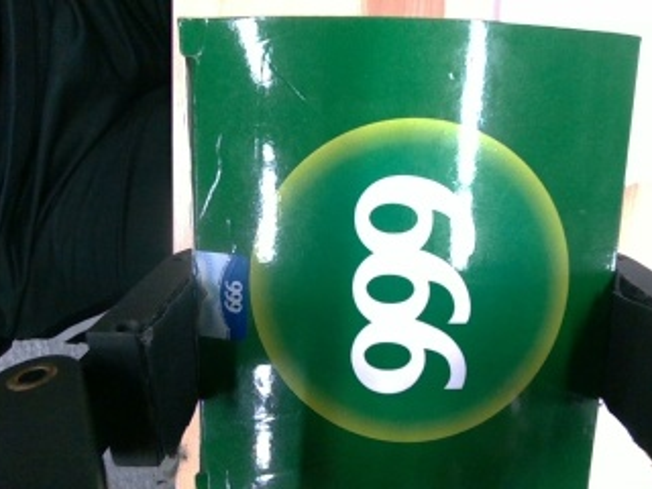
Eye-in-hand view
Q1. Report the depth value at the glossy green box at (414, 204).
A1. 0.07 m.

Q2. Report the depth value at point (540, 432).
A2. 0.08 m.

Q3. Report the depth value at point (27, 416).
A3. 0.06 m.

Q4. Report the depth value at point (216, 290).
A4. 0.08 m.

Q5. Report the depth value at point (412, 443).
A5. 0.08 m.

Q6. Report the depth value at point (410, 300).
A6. 0.07 m.

